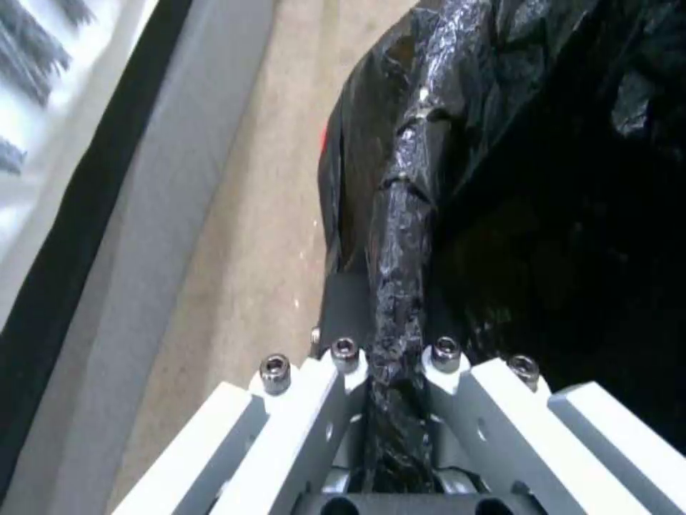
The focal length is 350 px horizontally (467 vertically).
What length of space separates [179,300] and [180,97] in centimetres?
23.6

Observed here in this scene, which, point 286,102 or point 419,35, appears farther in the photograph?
point 286,102

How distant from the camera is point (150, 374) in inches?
20.27

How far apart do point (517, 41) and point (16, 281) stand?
366 mm

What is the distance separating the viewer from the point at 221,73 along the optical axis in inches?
24.38

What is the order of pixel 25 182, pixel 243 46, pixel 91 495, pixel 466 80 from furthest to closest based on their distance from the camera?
pixel 243 46 > pixel 91 495 > pixel 25 182 > pixel 466 80

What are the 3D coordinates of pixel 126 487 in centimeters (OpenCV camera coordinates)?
(-29.2, 22.7, 46.0)

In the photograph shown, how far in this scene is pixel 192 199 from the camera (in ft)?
1.88

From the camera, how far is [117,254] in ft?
1.42

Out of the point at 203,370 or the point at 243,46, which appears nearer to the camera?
the point at 203,370

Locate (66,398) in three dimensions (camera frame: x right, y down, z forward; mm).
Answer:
(-304, 114, 377)

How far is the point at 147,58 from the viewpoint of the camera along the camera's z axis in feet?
1.47

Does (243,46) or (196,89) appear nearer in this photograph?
(196,89)

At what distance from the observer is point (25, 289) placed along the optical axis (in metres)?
0.29

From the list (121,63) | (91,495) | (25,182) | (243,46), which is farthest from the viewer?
(243,46)

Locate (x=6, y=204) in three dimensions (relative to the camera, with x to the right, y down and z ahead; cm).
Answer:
(-24.8, -3.0, 25.3)

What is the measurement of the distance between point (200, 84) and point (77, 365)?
356 mm

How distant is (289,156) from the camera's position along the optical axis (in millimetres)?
652

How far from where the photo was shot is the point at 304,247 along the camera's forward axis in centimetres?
56.1

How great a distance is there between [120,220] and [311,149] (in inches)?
12.99

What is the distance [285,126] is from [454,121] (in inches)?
23.99

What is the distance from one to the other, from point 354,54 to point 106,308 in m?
0.58

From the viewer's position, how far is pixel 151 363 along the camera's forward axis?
51.2 centimetres
